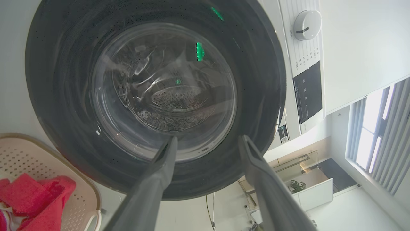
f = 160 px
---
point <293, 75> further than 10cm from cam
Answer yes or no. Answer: yes
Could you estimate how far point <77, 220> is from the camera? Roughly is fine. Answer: 36cm
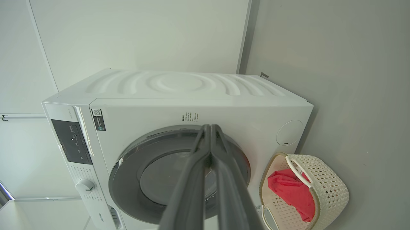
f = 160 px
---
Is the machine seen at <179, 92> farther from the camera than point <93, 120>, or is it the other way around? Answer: the machine seen at <179, 92>
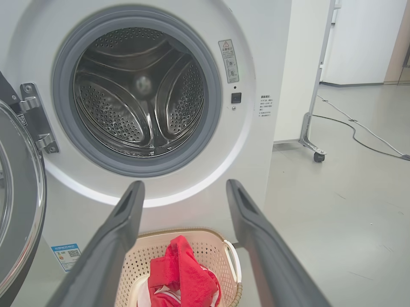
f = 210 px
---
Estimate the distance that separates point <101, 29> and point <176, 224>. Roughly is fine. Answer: 43cm
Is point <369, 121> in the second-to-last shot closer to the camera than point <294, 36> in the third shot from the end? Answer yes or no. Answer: no
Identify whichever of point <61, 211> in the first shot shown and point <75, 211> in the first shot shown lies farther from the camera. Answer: point <75, 211> in the first shot shown
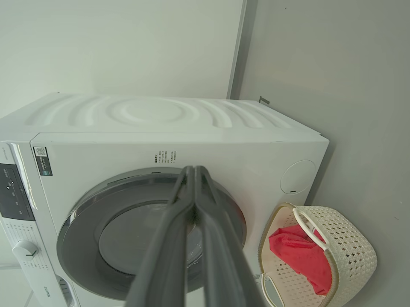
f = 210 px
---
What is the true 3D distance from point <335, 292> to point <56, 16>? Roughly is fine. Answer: 116cm
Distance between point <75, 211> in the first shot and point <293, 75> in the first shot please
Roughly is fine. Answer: 61cm
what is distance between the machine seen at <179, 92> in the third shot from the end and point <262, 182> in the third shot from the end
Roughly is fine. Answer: 44cm
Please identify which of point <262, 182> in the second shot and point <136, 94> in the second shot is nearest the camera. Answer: point <136, 94> in the second shot
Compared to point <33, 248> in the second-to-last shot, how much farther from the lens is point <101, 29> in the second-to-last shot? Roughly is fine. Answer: 10cm
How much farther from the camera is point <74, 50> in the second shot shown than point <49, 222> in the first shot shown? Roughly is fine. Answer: 54cm
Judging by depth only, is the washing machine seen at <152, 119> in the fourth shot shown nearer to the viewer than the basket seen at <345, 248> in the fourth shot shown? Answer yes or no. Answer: no
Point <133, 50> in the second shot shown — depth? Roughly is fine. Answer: 86cm
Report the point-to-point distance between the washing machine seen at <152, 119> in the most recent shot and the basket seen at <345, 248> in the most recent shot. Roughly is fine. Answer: 49cm
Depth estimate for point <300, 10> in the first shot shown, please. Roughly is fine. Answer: 27cm
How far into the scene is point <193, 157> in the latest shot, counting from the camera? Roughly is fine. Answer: 45cm
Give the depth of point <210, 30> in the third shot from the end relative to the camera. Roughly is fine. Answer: 85cm
